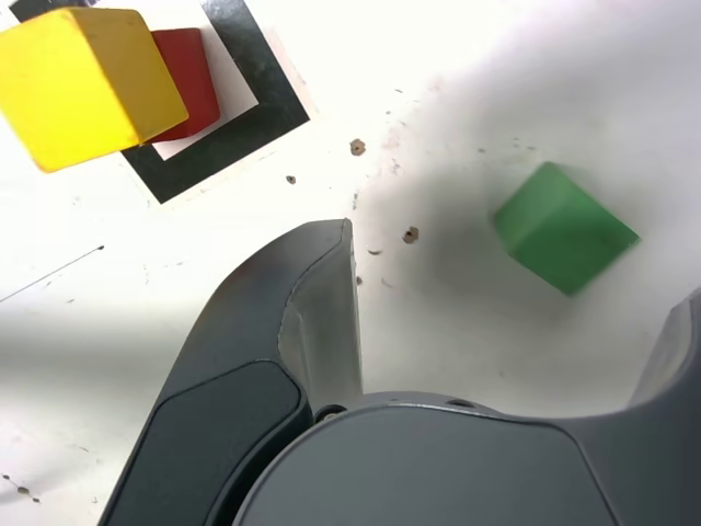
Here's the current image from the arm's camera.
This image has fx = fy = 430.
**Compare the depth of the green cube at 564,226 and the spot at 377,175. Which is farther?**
the spot at 377,175

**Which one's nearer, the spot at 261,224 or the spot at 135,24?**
the spot at 135,24

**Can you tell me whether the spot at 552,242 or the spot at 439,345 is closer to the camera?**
the spot at 552,242

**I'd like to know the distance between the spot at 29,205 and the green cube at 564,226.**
about 283 mm

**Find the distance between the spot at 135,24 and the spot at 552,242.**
about 184 mm

